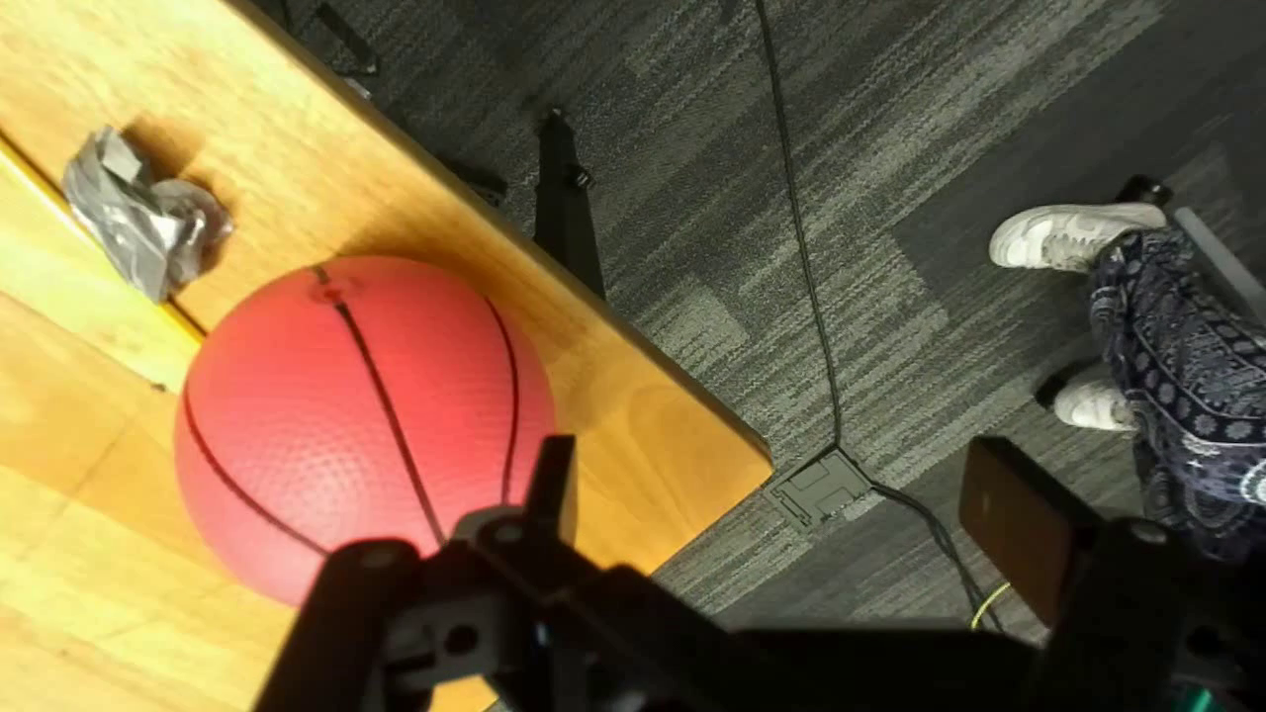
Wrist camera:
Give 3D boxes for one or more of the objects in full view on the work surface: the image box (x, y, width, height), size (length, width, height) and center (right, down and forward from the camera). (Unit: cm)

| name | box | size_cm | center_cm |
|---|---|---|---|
| crumpled silver plastic wrapper | [62, 127, 171, 176] | [5.2, 3.6, 2.6] | [-17.0, -5.1, 25.6] |

